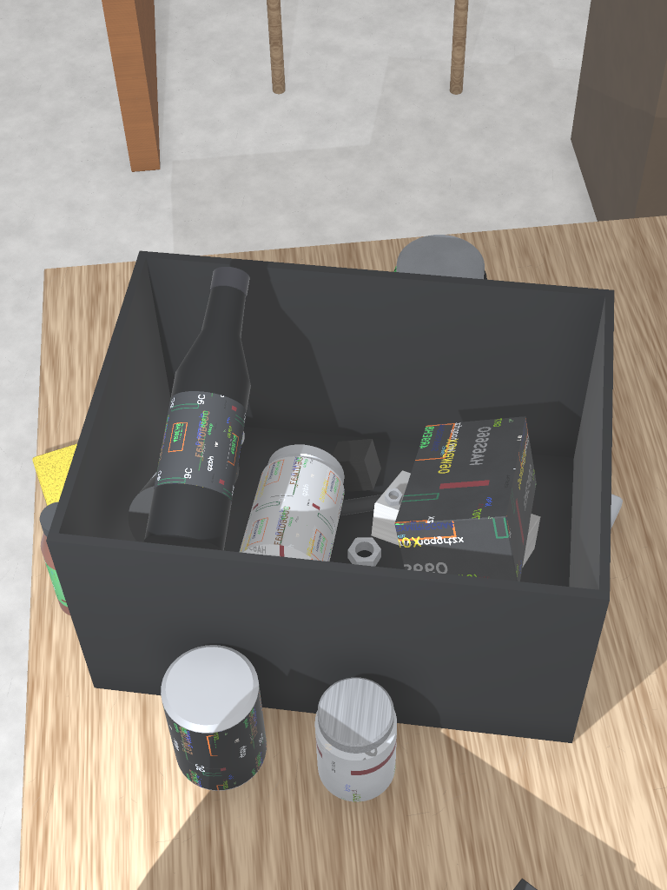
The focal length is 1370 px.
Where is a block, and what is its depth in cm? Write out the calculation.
Location: (358, 464)
Endpoints: (350, 440), (365, 490)
Size in the image = √((365 - 350)² + (490 - 440)²) = 52 px
True size ≈ 4.8 cm
Distance = focal length · true size / size in the image = 1370 · 4.8 / 52 = 126.5 cm
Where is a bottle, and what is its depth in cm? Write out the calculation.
Location: (204, 426)
Endpoints: (171, 401), (246, 414)
Size in the image = √((246 - 171)² + (414 - 401)²) = 76 px
True size ≈ 5.9 cm
Distance = focal length · true size / size in the image = 1370 · 5.9 / 76 = 106.4 cm
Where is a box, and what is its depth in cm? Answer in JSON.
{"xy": [469, 500], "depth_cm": 105.2}
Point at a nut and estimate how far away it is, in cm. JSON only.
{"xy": [393, 493], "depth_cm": 113.8}
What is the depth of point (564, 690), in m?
1.046
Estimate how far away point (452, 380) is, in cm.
122.6
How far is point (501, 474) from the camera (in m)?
1.076
